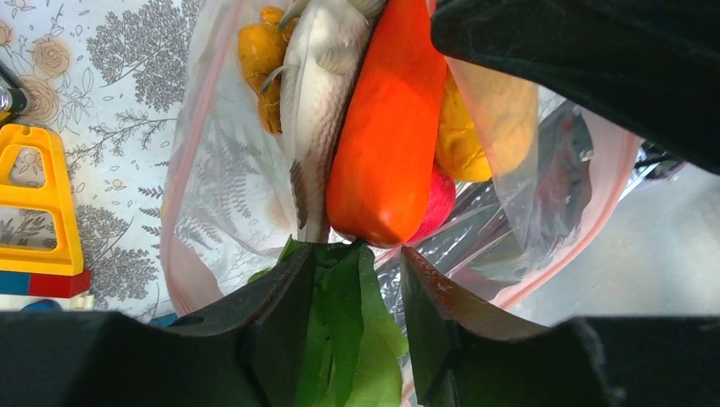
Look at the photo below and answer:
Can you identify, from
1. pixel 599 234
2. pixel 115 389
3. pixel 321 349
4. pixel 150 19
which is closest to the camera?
pixel 115 389

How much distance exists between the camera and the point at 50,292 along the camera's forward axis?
0.313 metres

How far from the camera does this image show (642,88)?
80 millimetres

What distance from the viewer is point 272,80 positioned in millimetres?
162

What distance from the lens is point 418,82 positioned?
0.149 meters

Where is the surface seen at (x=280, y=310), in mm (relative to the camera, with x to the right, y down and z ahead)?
(-19, 24, 86)

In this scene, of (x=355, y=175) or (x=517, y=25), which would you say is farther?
(x=355, y=175)

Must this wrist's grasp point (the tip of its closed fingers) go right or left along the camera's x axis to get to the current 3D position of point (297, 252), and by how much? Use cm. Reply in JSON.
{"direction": "left", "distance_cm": 2.1}

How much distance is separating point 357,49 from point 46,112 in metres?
0.318

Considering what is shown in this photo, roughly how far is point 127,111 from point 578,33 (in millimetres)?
364

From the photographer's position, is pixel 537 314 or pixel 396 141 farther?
pixel 537 314

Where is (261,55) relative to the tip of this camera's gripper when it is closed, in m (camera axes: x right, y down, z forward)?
(-0.043, -0.087, 0.013)

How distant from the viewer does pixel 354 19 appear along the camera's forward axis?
6.18 inches

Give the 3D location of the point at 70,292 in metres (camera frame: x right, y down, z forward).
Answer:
(-0.256, 0.075, 0.317)

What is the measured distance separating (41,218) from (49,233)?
0.052 feet

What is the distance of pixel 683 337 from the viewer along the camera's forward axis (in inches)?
1.30

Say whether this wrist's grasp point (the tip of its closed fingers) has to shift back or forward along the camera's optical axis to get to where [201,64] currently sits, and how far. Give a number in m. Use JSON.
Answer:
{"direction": "forward", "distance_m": 0.180}

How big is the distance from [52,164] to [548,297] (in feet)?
1.767

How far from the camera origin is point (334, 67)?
0.503 feet

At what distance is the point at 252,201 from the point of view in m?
0.365

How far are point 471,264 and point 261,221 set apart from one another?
0.240 meters

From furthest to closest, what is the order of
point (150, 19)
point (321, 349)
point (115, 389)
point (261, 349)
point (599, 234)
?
point (599, 234)
point (150, 19)
point (321, 349)
point (261, 349)
point (115, 389)

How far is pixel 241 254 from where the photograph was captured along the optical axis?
37.7 centimetres

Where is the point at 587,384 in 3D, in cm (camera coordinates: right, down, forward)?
(2.0, 1.5, 3.1)

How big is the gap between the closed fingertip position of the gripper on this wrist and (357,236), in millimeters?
7

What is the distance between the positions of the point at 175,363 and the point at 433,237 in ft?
1.232

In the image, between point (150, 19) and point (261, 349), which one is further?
point (150, 19)
